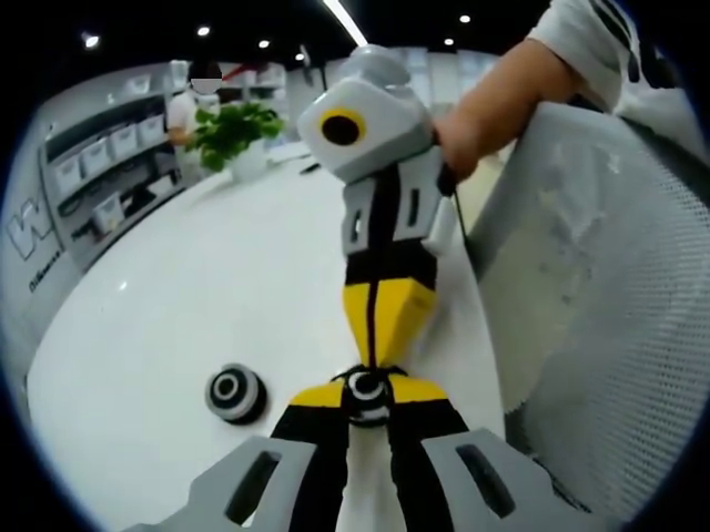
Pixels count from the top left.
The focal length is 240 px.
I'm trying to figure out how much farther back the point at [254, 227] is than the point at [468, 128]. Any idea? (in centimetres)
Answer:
17.8 centimetres
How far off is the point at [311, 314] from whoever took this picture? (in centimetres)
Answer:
19.5 centimetres
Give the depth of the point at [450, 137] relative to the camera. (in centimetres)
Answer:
16.9 centimetres
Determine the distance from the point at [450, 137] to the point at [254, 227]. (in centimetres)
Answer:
31.7 centimetres
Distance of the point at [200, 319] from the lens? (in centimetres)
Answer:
20.0 centimetres
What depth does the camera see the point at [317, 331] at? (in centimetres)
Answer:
17.9 centimetres
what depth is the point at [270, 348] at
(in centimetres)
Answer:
16.9 centimetres
